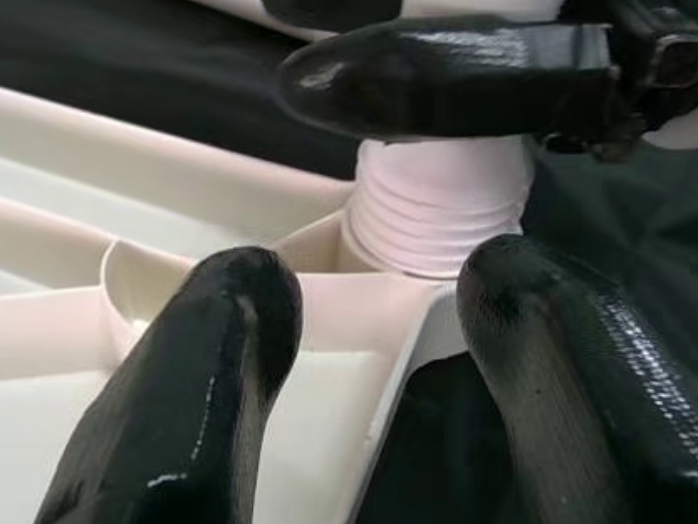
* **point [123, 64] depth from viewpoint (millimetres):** 333
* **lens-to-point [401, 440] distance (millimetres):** 200
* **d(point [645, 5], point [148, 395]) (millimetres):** 132
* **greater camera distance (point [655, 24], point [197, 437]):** point [655, 24]
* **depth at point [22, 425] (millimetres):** 188
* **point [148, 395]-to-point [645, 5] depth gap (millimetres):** 79
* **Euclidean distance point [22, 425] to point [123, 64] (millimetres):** 205
